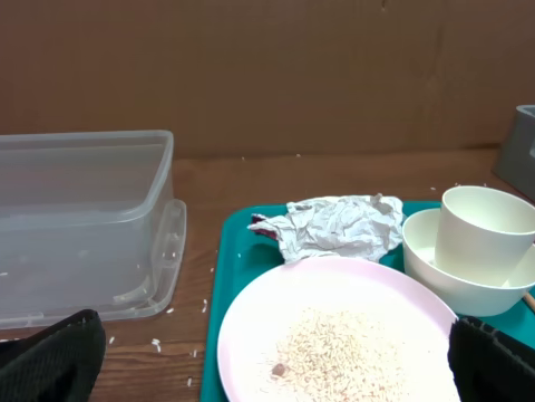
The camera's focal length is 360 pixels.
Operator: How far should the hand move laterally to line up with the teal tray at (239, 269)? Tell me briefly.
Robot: Around 39 mm to the left.
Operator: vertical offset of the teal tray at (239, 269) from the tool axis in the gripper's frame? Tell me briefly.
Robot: It's 148 mm down in the gripper's frame.
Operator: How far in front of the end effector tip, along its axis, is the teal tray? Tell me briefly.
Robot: That'd be 225 mm.
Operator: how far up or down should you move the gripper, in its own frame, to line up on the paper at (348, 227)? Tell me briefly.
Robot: The gripper should go 105 mm down.
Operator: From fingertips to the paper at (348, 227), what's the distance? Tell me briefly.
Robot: Something like 266 mm.
